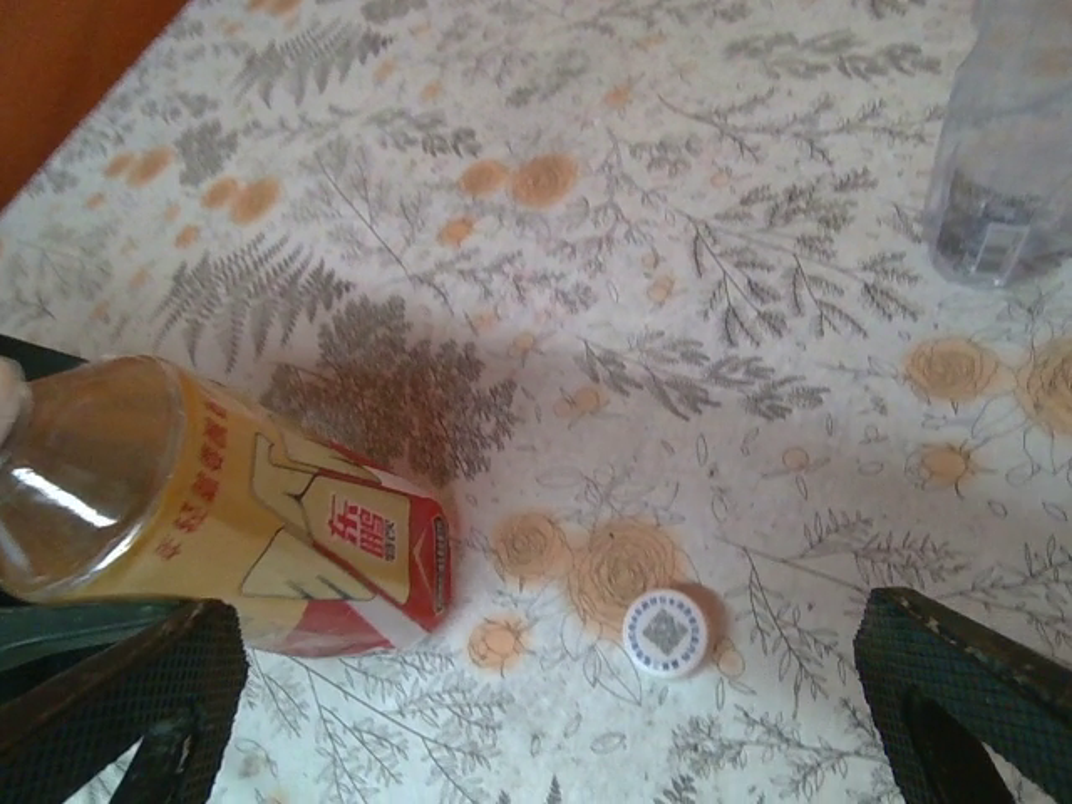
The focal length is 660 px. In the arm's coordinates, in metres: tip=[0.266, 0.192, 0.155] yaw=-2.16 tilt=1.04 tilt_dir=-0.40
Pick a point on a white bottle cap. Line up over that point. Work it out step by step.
White bottle cap: at (664, 632)
Going straight down, the gripper lands at: (689, 718)
Error right in the picture: about -0.003 m
Error up in the picture: about 0.027 m
Picture right, in the arm's axes = (cos(yaw), sin(yaw)) = (cos(-2.16), sin(-2.16)) = (-0.556, -0.831)
Picture up, in the arm's axes = (-sin(yaw), cos(yaw)) = (0.831, -0.556)
Move = error right * picture right + error up * picture up = -0.003 * (-0.556, -0.831) + 0.027 * (0.831, -0.556) = (0.024, -0.013) m
New position = tip + move = (0.266, 0.192) + (0.024, -0.013) = (0.290, 0.179) m
Distance to move = sqrt(0.024^2 + (-0.013)^2) = 0.027 m
Lined up before the move (within 0.02 m)? 0.027 >= 0.02, so no
